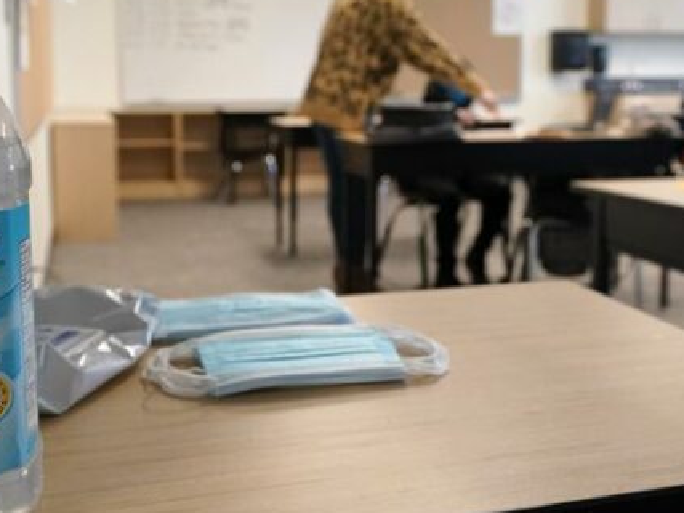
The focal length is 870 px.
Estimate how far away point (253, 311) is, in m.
0.92
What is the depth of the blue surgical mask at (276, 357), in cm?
78.6
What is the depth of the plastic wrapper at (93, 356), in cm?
80.8
